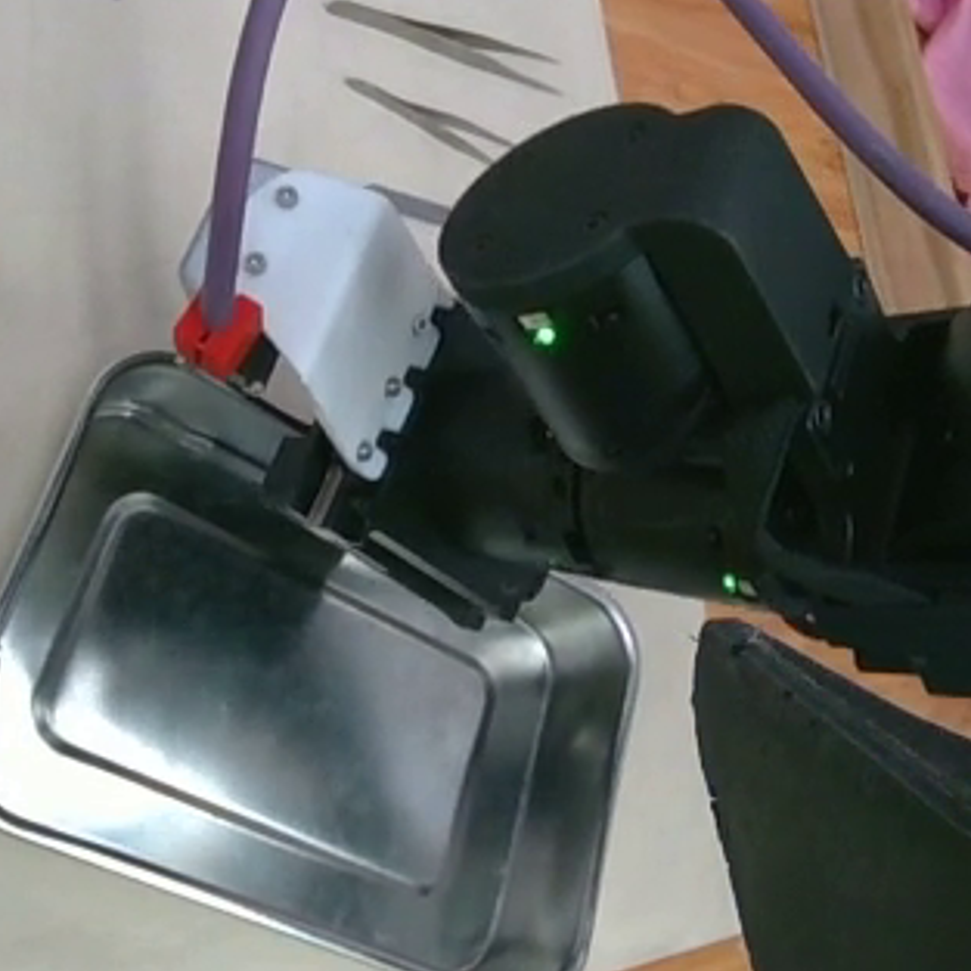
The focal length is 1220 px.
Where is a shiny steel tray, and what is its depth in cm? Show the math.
Pixel: (246, 724)
Edge pixels: (18, 569), (613, 784)
Apparent size = √((613 - 18)² + (784 - 569)²) = 633 px
True size ≈ 22.6 cm
Distance = focal length × true size / apparent size = 1220 × 22.6 / 633 = 43.6 cm
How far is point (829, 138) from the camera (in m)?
0.71
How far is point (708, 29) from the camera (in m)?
0.66
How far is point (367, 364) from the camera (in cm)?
31.1
